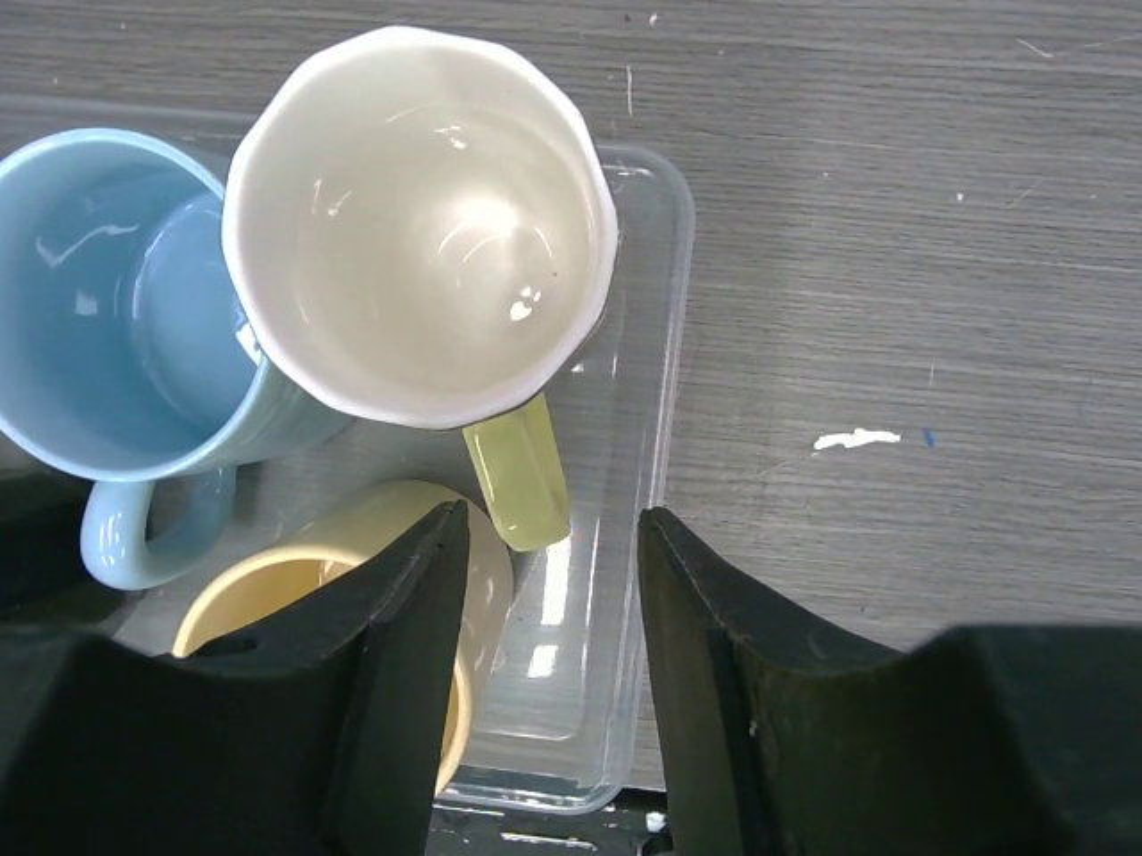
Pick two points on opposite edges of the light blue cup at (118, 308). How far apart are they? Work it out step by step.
Actual span ≈ 13.1 cm
Opposite edges: (38, 141), (224, 527)
Apparent span = √((224 - 38)² + (527 - 141)²) = 428 px
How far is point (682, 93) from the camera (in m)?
0.245
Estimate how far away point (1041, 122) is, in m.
0.240
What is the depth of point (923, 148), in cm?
24.4
